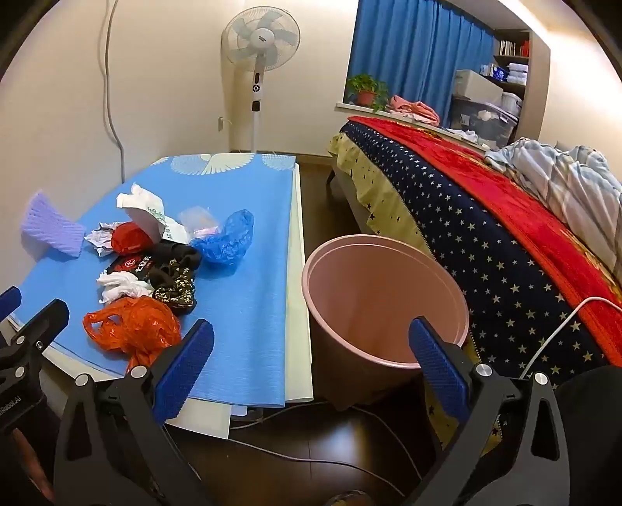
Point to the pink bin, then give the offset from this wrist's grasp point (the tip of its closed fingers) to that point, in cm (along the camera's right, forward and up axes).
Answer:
(388, 273), offset (14.4, 29.7, 0.5)

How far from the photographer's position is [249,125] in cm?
149.1

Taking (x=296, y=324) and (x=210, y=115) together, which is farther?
(x=210, y=115)

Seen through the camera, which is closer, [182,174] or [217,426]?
[217,426]

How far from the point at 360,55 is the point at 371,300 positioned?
2.349m

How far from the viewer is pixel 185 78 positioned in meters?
0.657

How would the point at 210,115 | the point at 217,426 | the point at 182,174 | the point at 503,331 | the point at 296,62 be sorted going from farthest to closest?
the point at 296,62 → the point at 210,115 → the point at 182,174 → the point at 503,331 → the point at 217,426

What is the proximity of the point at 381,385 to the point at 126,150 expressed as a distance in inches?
29.83

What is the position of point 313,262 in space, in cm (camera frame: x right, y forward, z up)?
(0.4, 34.1, -0.9)

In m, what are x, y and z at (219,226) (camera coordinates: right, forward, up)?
(-0.142, 0.353, 0.045)

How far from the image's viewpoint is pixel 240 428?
382mm

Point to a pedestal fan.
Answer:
[258, 43]

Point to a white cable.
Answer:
(559, 327)

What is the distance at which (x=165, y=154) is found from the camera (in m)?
0.688

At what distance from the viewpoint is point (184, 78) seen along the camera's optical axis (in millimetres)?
645

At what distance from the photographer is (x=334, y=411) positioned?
43.7cm

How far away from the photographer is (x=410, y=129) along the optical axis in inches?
34.89

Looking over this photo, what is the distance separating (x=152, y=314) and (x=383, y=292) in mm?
390

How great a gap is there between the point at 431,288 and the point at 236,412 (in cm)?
35.0

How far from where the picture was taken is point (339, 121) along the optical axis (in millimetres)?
1544
